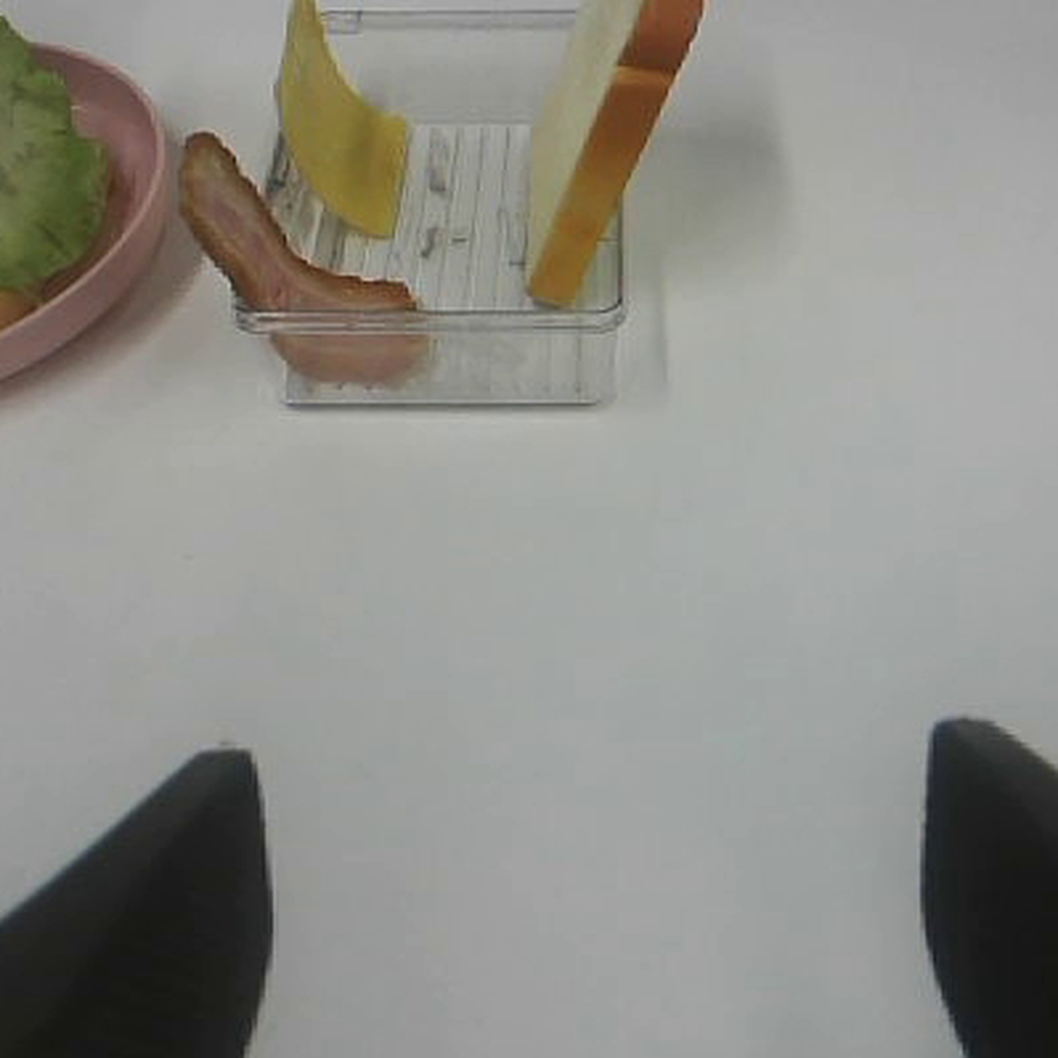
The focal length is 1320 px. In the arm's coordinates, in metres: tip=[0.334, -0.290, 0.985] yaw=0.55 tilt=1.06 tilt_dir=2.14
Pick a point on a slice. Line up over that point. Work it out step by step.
Slice: pixel (643, 1)
Where the gripper would land: below the picture
Error right in the picture ≈ 0.023 m
Error up in the picture ≈ 0.317 m
Picture right, in the arm's axes = (cos(yaw), sin(yaw)) = (cos(0.55), sin(0.55)) = (0.853, 0.523)
Picture up, in the arm's axes = (-sin(yaw), cos(yaw)) = (-0.523, 0.853)
Move = error right × picture right + error up × picture up = 0.023 × (0.853, 0.523) + 0.317 × (-0.523, 0.853) = (-0.146, 0.282) m
Target = tip + move = (0.334, -0.290) + (-0.146, 0.282) = (0.188, -0.008) m
Distance to move = √((-0.146)² + 0.282²) = 0.318 m
Lined up already (within 0.02 m)? 0.318 ≥ 0.02, so no
